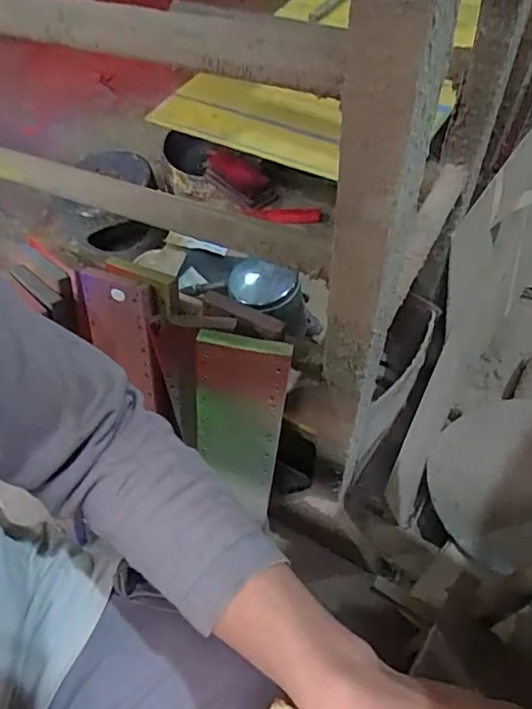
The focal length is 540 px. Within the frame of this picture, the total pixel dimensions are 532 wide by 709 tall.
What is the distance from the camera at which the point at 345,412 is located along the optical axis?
1.816ft

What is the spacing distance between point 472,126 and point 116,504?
544 millimetres

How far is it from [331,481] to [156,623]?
0.350 m

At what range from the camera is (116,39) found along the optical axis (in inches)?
13.72

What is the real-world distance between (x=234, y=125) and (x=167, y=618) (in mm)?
675

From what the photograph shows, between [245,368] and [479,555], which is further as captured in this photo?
[479,555]

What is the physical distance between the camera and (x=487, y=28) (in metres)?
0.533

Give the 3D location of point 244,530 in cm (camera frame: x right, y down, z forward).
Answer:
(-1.2, 10.2, 30.8)

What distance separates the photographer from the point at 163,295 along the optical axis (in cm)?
57.3

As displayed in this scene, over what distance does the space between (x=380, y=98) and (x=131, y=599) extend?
409mm

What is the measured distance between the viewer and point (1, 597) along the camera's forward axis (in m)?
0.387

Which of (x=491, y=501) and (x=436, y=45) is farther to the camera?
(x=491, y=501)

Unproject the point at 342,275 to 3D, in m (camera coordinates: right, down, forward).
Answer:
(0.056, -0.059, 0.404)

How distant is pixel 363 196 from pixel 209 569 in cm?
23.9

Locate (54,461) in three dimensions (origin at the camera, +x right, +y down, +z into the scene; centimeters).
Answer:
(-13.0, 6.6, 32.2)

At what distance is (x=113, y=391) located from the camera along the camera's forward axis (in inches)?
13.42

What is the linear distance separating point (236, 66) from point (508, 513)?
2.614 feet

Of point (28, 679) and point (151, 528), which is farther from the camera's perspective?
point (28, 679)

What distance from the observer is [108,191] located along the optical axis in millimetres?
486

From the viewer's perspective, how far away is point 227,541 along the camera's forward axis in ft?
0.975

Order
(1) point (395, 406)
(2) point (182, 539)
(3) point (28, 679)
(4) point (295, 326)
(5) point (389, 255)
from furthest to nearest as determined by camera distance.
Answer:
(1) point (395, 406)
(4) point (295, 326)
(3) point (28, 679)
(5) point (389, 255)
(2) point (182, 539)

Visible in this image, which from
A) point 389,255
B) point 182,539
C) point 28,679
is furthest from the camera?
point 28,679

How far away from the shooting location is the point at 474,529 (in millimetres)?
864
